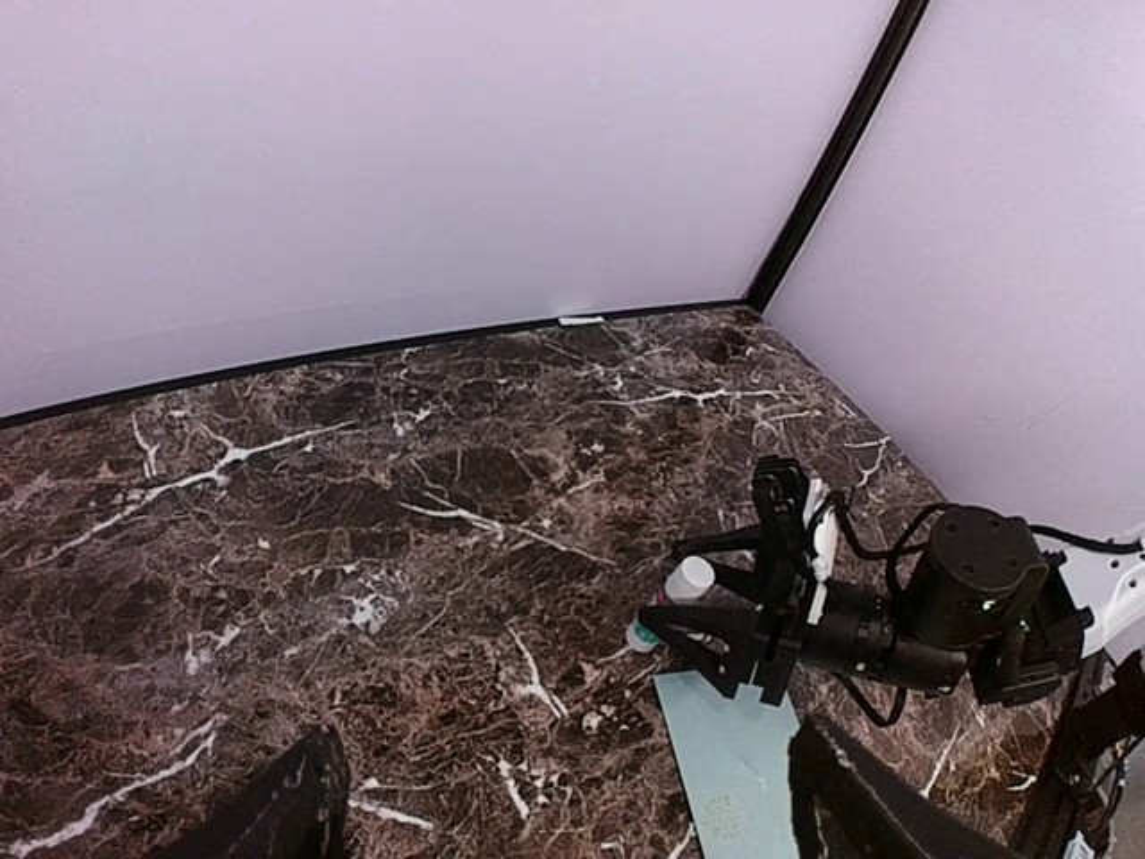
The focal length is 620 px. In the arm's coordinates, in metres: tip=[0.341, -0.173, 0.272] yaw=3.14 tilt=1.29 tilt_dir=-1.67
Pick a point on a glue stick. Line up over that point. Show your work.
Glue stick: pixel (693, 577)
Spot straight below the gripper: below the picture
Offset right in the picture ≈ 0.139 m
Offset up in the picture ≈ 0.181 m
Picture right, in the arm's axes = (cos(yaw), sin(yaw)) = (cos(3.14), sin(3.14)) = (-1.000, 0.002)
Picture up, in the arm's axes = (-sin(yaw), cos(yaw)) = (-0.002, -1.000)
Move = offset right × picture right + offset up × picture up = 0.139 × (-1.000, 0.002) + 0.181 × (-0.002, -1.000) = (-0.139, -0.181) m
Goal = tip + move = (0.341, -0.173) + (-0.139, -0.181) = (0.202, -0.354) m
Length of the move = √((-0.139)² + (-0.181)²) = 0.228 m
Lined up before moving (within 0.02 m)? 0.228 ≥ 0.02, so no
